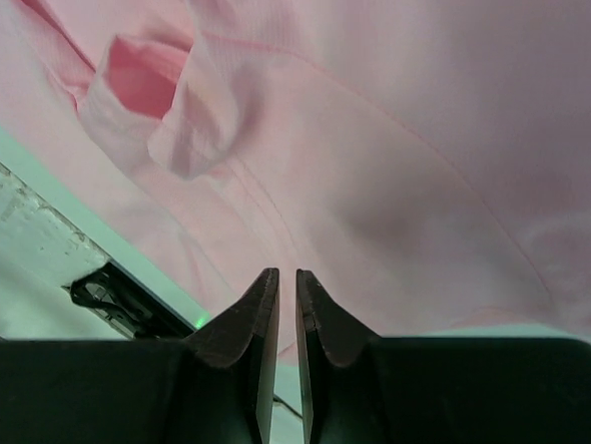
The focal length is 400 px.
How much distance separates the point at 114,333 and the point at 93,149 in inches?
10.41

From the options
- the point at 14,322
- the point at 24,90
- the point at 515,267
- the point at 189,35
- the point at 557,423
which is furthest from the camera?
the point at 14,322

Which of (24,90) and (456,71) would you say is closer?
(456,71)

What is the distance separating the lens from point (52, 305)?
415mm

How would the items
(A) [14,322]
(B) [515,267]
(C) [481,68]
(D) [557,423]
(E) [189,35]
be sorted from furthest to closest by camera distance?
1. (A) [14,322]
2. (B) [515,267]
3. (E) [189,35]
4. (C) [481,68]
5. (D) [557,423]

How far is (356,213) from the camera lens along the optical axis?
17.0 centimetres

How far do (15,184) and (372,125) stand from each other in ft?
0.825

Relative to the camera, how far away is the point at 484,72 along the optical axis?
0.375 feet

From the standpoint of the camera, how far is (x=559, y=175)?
12.8 cm

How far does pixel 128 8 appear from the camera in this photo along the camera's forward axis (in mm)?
139

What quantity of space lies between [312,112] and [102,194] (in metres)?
0.141

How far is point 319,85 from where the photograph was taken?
13.4 cm

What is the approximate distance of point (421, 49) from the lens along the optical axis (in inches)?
4.56

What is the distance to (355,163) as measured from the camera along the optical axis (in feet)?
0.498

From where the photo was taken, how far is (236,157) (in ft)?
0.557

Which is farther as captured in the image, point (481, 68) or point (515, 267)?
point (515, 267)

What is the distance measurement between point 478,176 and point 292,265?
4.08 inches

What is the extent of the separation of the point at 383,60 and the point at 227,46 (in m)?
0.052

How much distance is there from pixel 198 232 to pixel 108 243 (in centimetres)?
9.8

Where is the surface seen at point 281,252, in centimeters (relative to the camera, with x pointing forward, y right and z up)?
(20.5, -0.7, -1.6)

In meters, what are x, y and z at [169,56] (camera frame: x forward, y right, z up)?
(0.144, -0.046, 0.061)

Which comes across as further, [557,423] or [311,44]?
[311,44]

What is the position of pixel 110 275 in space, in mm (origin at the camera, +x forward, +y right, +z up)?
(299, -142, -41)
